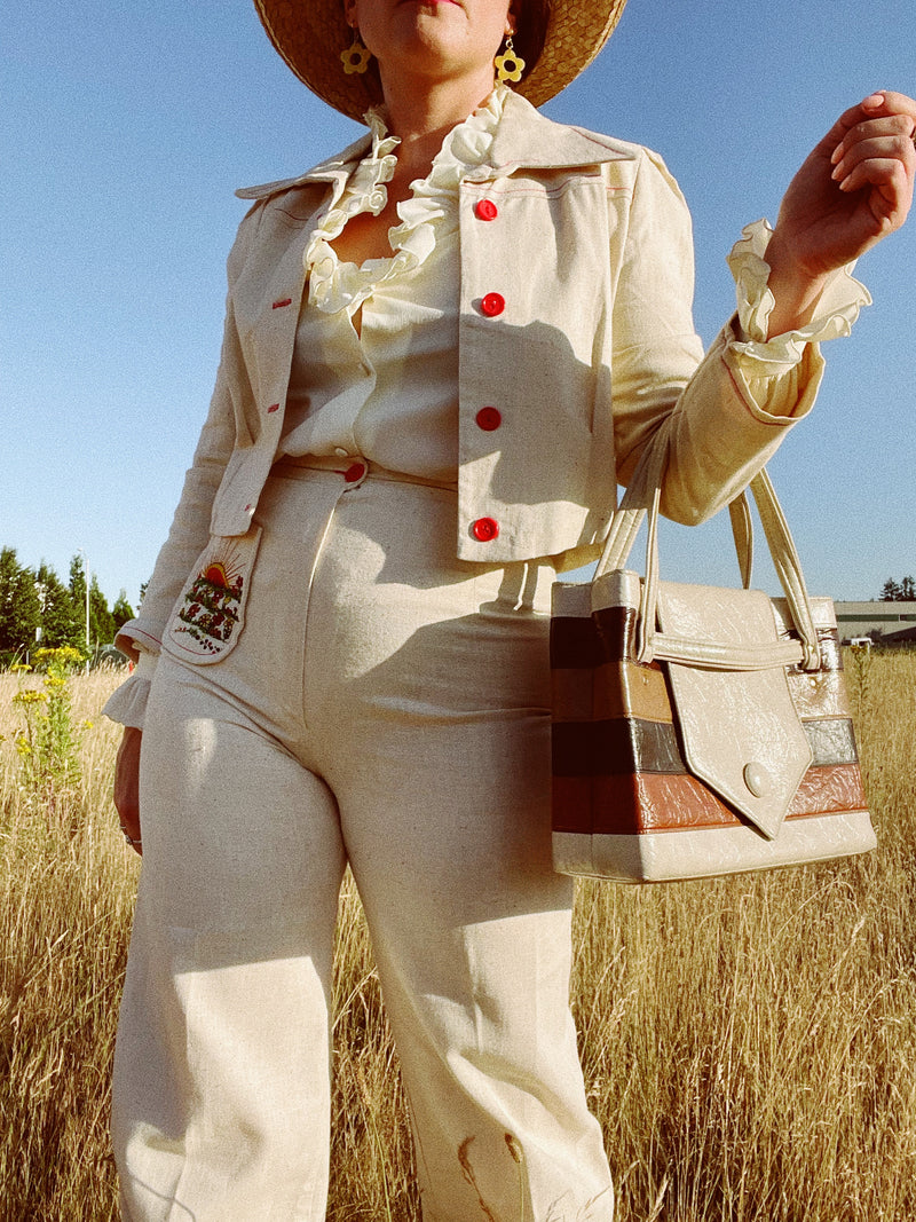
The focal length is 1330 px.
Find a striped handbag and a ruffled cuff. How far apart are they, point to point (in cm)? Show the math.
Striped handbag: pixel (697, 716), depth ≈ 117.0 cm
Ruffled cuff: pixel (764, 304), depth ≈ 112.7 cm
Difference in the image plane ≈ 35.8 cm
Depth difference = 117.0 - 112.7 = 4.3 cm
Distance = √(difference in the image plane² + depth difference²) = √(35.8² + 4.3²) = 36.1 cm
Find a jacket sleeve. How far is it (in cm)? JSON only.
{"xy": [190, 505], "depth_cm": 149.3}
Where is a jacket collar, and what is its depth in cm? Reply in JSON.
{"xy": [507, 151], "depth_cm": 135.3}
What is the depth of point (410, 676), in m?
1.198
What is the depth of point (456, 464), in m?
1.245
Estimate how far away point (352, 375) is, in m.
1.323
